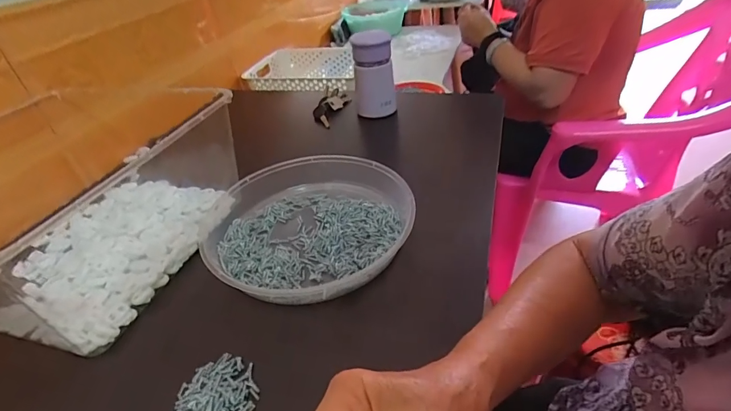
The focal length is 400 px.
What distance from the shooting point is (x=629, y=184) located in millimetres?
1087

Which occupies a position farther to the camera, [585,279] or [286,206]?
[286,206]

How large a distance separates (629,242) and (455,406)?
0.587 ft

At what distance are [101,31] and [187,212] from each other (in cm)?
37.2

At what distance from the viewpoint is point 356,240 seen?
0.449 meters

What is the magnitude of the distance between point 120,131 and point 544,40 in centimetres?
86.7

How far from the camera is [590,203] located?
1.044 m

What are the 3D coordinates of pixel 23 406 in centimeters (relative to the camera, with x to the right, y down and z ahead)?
(-30.2, 17.8, 35.4)

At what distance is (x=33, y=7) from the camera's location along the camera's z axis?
1.841ft

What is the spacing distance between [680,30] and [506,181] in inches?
26.06

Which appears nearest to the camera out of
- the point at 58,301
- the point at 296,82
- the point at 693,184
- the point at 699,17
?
the point at 693,184

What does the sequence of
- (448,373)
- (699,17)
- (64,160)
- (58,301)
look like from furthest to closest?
(699,17) > (64,160) > (58,301) > (448,373)

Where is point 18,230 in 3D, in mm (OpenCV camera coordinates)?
(-469, 34, 542)

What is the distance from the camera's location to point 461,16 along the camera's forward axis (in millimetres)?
1033

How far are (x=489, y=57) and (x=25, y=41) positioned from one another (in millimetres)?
916

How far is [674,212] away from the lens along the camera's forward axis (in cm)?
25.6

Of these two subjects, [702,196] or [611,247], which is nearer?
[702,196]

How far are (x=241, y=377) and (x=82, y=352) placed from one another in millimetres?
157

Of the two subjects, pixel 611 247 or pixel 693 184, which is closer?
pixel 693 184

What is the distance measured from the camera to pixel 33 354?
376 millimetres

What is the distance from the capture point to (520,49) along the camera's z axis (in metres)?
0.958

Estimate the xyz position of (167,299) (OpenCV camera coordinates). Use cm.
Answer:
(-20.6, 9.8, 41.6)

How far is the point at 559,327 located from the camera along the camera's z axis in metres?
0.295
